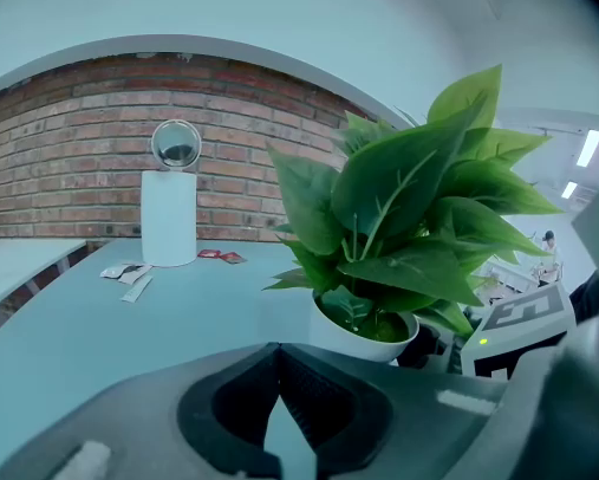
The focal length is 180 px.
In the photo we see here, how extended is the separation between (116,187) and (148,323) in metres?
0.546

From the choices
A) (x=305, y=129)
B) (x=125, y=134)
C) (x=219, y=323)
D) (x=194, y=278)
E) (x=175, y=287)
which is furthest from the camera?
(x=305, y=129)

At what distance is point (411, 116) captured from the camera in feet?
2.376

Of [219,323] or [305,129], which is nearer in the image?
[219,323]

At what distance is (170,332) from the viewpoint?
0.579ft

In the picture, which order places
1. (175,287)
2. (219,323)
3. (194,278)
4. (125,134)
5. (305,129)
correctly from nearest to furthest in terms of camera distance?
(219,323)
(175,287)
(194,278)
(125,134)
(305,129)

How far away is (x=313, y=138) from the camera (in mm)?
682

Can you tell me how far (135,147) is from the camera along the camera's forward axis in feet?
1.339

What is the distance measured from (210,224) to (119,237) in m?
0.339

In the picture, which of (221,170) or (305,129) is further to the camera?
(305,129)

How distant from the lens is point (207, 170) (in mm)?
540

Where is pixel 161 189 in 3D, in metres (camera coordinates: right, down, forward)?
(-0.284, -0.113, 0.305)

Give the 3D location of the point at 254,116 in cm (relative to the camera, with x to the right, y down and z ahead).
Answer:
(-14.6, -44.4, 56.3)

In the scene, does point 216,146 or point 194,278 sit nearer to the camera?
point 194,278

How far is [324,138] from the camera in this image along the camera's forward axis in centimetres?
70.1

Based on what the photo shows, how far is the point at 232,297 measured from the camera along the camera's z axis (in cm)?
29.2

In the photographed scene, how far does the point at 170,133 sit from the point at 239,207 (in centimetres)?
32.9

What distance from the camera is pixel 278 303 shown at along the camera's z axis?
1.003 feet

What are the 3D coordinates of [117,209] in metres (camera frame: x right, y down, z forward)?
(-0.603, -0.121, 0.421)

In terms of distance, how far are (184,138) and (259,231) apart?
402mm

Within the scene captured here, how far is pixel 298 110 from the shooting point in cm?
62.4

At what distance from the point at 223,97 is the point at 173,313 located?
674mm

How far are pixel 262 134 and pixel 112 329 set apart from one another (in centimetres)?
68.3
